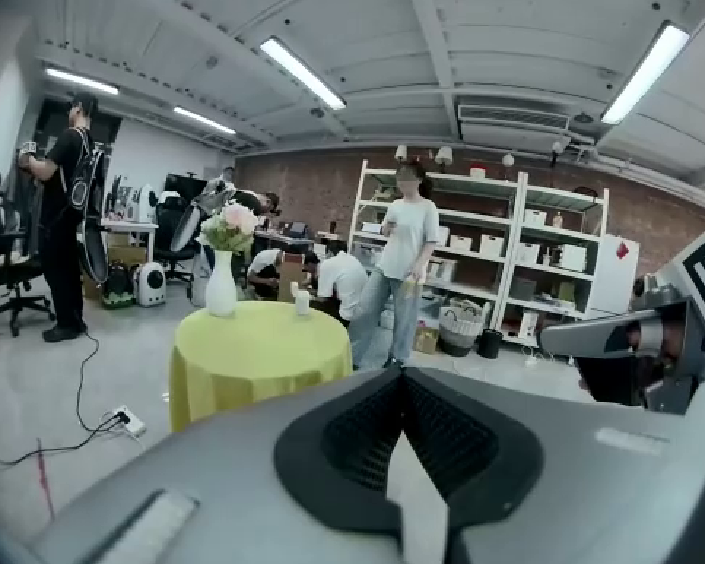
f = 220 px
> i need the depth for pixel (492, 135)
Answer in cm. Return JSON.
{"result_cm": 197.7}
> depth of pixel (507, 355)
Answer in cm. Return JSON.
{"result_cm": 188.9}
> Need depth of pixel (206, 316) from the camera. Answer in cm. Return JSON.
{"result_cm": 64.1}
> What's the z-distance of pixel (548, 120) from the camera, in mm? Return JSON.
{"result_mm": 1388}
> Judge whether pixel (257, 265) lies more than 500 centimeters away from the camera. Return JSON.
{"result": false}
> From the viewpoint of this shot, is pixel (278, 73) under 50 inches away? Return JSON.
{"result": false}
